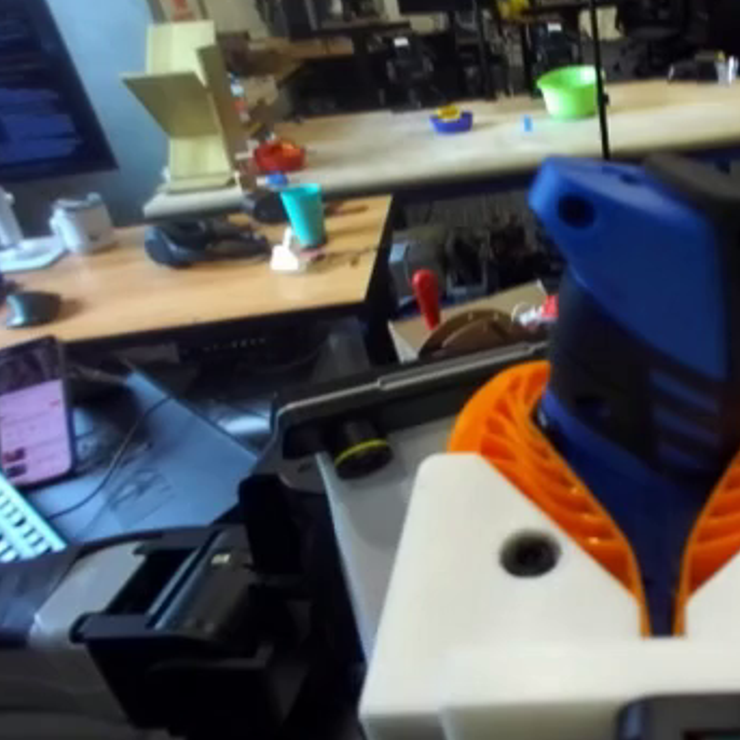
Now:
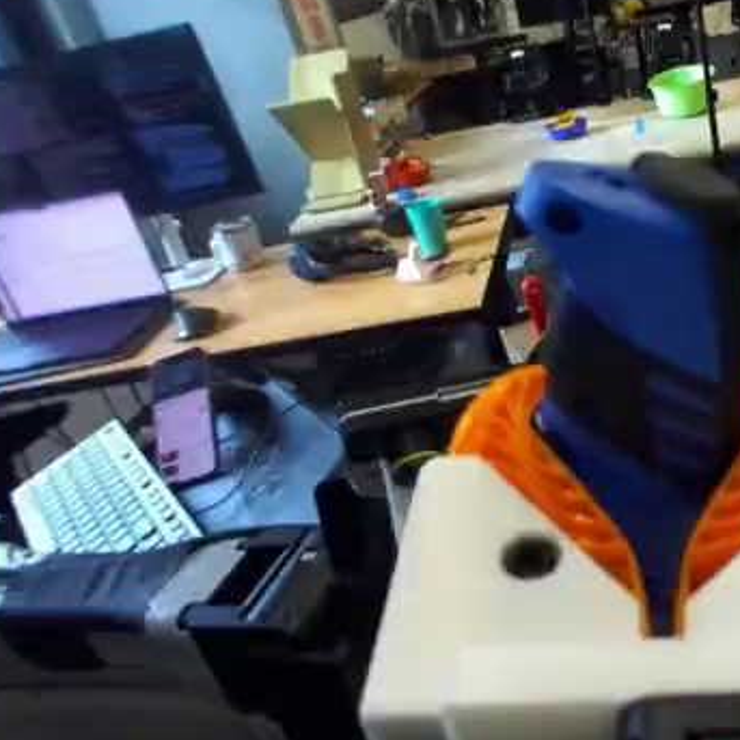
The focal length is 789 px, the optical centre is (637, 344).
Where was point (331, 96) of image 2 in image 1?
[195, 70]
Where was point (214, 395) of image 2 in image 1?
[69, 388]
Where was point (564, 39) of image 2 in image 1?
[446, 31]
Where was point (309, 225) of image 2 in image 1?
[166, 207]
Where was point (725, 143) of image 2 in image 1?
[615, 147]
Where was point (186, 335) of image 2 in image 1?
[22, 322]
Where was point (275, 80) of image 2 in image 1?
[129, 48]
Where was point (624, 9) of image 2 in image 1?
[509, 6]
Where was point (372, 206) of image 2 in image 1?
[239, 189]
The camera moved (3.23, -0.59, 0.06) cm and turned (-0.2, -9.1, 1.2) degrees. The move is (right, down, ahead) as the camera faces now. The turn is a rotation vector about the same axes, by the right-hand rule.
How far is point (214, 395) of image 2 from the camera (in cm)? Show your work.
In image 1: (69, 388)
Lens distortion: small
Corrected for the turn = (69, 388) rotated by (0.2, 9.1, -1.2) degrees = (242, 391)
Parallax in x = 242 - 214 = 28 px
Pixels from centre = 242 - 637 = -395 px
Depth = (focal length * move right - pixels from centre * move ahead) / parallax = (789 * 3.23 - (-395) * 0.06) / 28 = (2548.47 - (-23.7)) / 28 = 2572.17 / 28 = 91.9 cm
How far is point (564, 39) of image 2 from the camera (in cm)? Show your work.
In image 1: (446, 31)
Lens distortion: small
Corrected for the turn = (446, 31) rotated by (0.2, 9.1, -1.2) degrees = (568, 39)
Parallax in x = 568 - 564 = 4 px, too small to triangulate
Depth by eye ~ 432.6 cm
